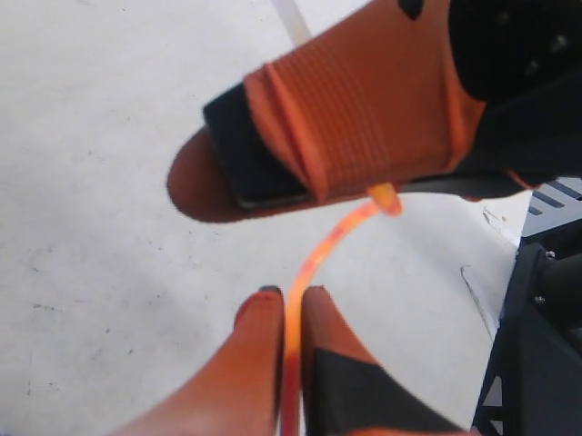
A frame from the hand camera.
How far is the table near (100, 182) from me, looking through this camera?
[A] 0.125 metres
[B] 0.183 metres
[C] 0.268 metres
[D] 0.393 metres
C

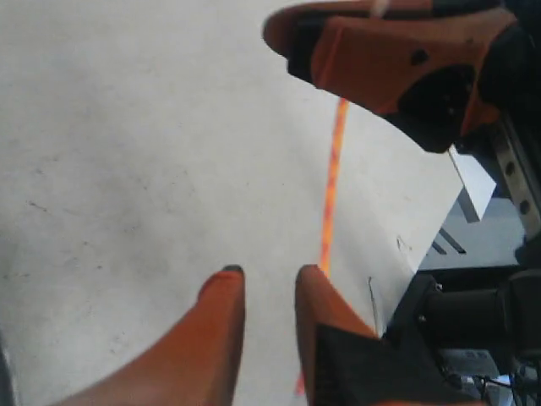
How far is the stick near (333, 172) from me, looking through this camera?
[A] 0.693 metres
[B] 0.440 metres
B

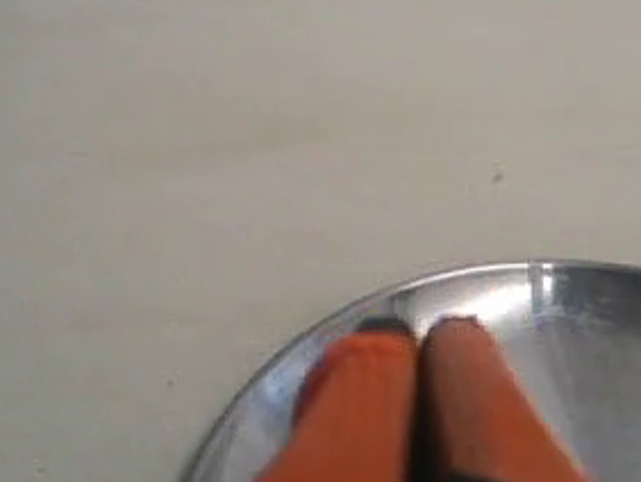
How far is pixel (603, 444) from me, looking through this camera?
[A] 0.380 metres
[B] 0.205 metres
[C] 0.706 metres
A

